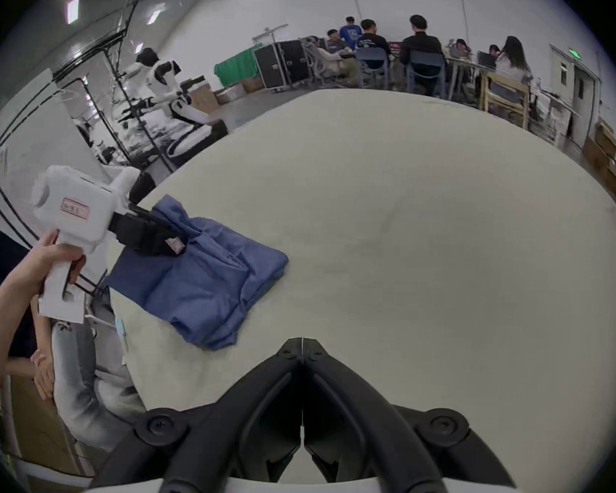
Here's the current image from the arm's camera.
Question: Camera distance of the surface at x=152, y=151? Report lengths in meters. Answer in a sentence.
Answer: The distance between the lens and the surface at x=152, y=151 is 3.004 m.

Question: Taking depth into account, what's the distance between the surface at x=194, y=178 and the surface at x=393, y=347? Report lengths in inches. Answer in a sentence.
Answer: Between the surface at x=194, y=178 and the surface at x=393, y=347, the distance is 28.0 in.

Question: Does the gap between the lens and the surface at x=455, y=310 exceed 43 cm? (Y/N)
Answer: N

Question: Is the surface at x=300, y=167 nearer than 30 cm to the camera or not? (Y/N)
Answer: N

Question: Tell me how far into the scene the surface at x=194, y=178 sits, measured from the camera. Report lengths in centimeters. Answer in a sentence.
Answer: Looking through the camera, the surface at x=194, y=178 is about 60.2 cm away.

